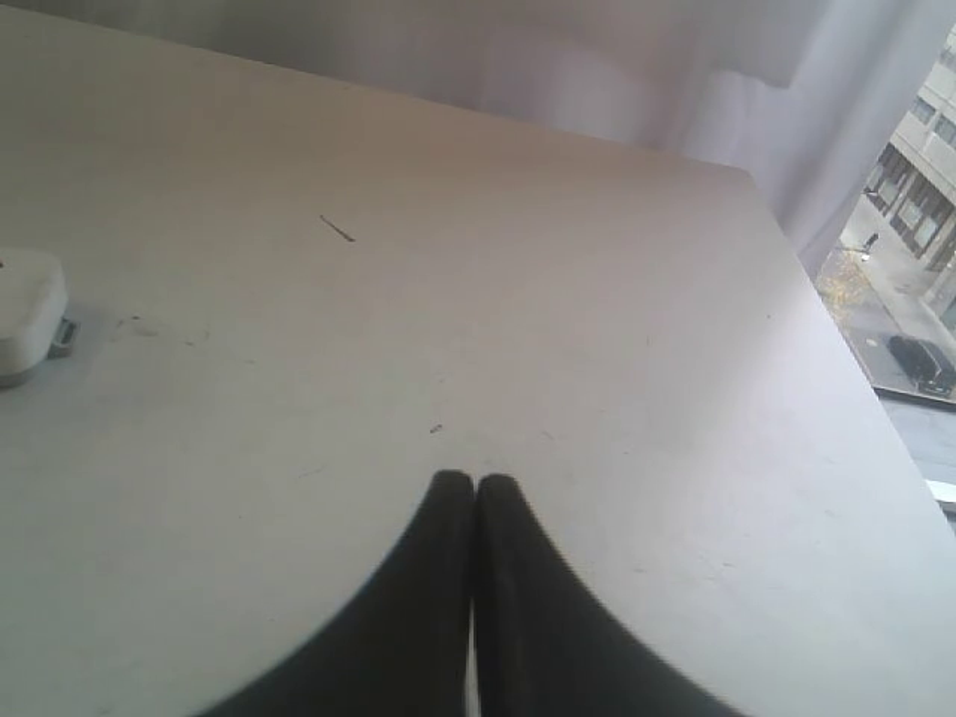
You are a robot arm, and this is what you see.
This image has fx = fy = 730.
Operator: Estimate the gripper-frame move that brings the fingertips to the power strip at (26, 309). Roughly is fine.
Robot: left 19 cm, down 3 cm, forward 20 cm
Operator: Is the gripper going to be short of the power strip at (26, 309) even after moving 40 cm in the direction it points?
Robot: no
